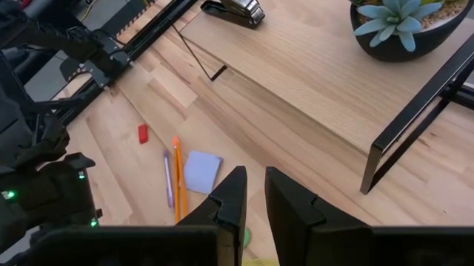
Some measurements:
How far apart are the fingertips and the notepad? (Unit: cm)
Looks like 37.7 cm.

